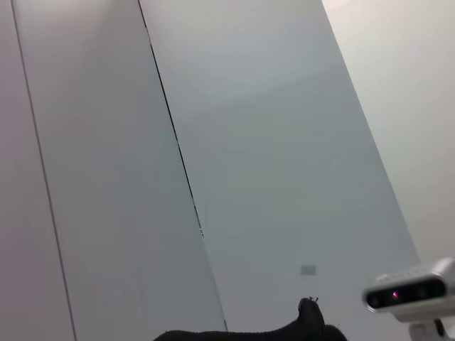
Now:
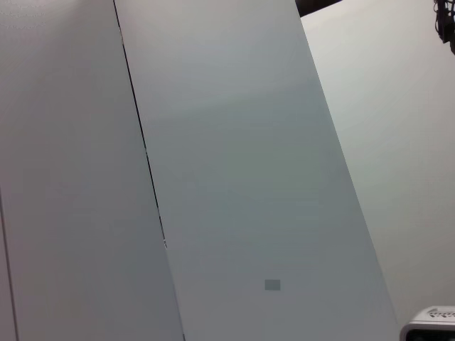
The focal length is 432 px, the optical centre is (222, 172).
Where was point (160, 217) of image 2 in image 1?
[195, 210]
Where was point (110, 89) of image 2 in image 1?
[141, 89]
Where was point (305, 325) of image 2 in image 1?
[342, 309]
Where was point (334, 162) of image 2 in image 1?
[364, 148]
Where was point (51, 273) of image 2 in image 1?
[99, 267]
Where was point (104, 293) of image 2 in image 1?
[148, 284]
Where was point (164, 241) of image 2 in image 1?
[201, 233]
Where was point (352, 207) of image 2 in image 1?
[385, 192]
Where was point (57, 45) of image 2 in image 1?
[90, 52]
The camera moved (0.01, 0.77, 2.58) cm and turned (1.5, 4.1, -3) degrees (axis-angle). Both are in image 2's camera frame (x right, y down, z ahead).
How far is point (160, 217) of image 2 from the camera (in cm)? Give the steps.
In image 1: (195, 210)
Lens distortion: small
With the camera's turn undone = (195, 210) rotated by (-1.5, -4.1, 3) degrees = (161, 219)
Shift in y = 219 - 217 = 2 px, too small to triangulate
Estimated depth ≈ 94.1 cm
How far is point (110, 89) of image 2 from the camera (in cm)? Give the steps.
In image 1: (141, 89)
Lens distortion: small
With the camera's turn undone = (141, 89) rotated by (-1.5, -4.1, 3) degrees = (113, 94)
Shift in y = 94 - 89 = 5 px, too small to triangulate
Estimated depth ≈ 93.7 cm
